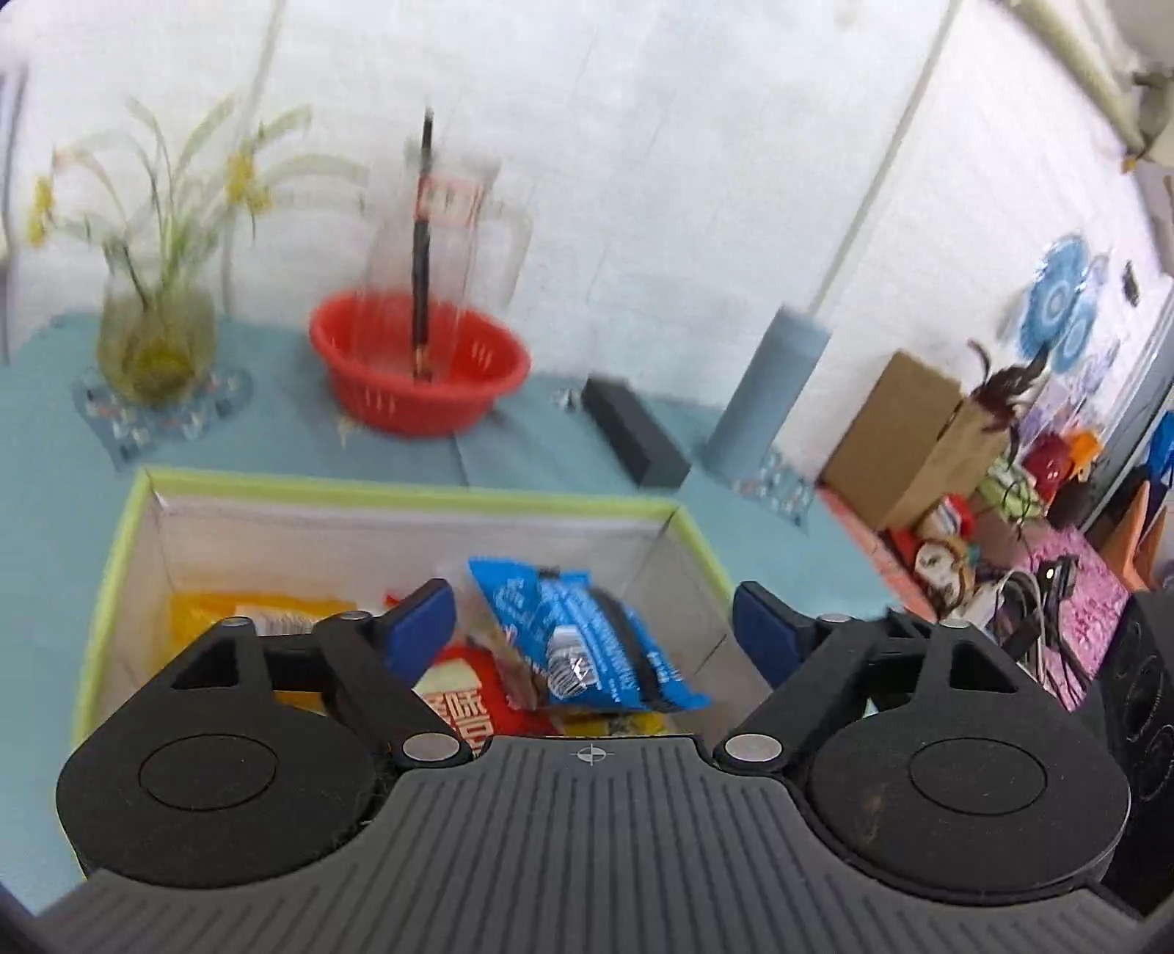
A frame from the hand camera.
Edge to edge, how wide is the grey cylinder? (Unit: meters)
0.058 m
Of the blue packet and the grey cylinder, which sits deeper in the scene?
the grey cylinder
